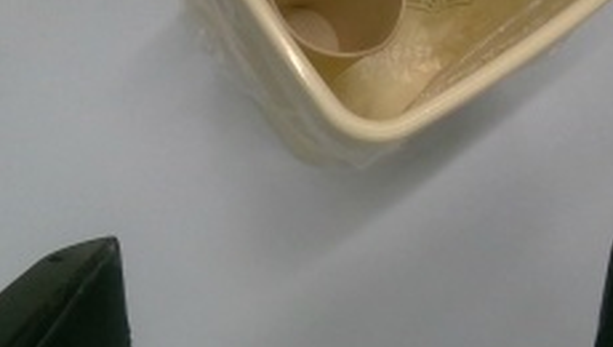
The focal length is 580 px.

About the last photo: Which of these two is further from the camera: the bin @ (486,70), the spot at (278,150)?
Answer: The spot at (278,150)
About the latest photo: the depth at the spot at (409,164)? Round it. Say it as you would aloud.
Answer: Fifteen inches
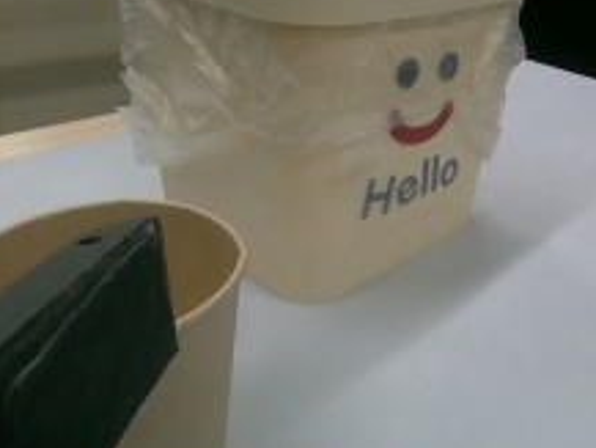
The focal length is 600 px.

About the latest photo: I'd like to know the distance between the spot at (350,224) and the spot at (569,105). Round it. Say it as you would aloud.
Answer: Fifteen inches
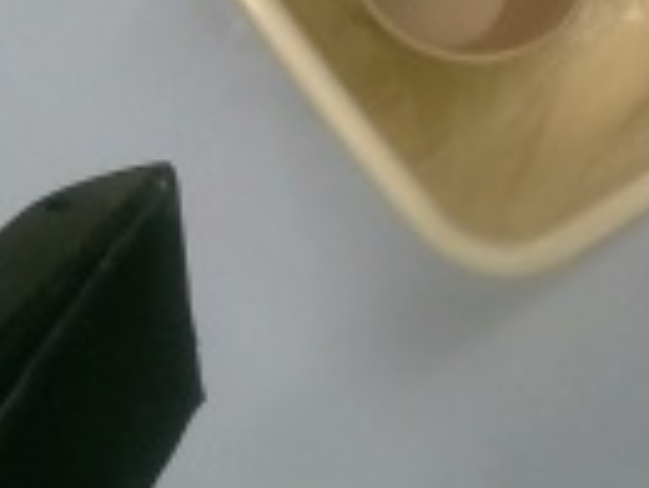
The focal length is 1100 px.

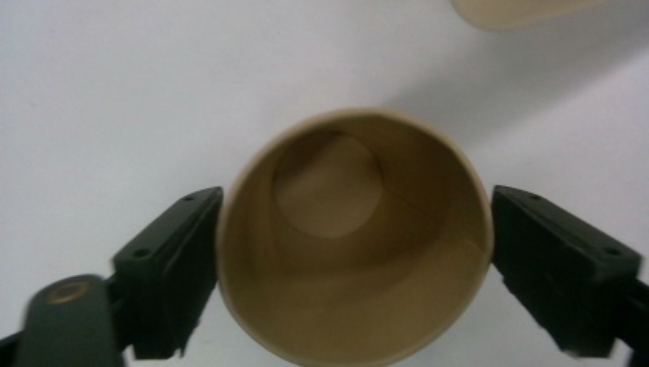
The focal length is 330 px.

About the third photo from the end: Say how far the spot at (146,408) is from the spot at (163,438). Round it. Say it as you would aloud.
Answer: One inch
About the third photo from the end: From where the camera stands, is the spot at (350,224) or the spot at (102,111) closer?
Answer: The spot at (350,224)
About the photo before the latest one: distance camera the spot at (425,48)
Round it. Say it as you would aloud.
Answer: Fourteen inches
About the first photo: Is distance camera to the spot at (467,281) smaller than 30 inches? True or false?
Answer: True
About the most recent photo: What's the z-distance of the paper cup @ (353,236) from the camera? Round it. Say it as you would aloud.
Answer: Six inches
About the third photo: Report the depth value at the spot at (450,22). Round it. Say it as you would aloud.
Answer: Fifteen inches
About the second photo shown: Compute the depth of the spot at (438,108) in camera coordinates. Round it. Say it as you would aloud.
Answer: Eleven inches
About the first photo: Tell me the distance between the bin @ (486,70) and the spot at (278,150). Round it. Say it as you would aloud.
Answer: Six inches
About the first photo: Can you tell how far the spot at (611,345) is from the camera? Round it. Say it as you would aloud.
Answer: Four inches
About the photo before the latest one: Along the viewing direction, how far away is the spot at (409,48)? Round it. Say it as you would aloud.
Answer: Fifteen inches
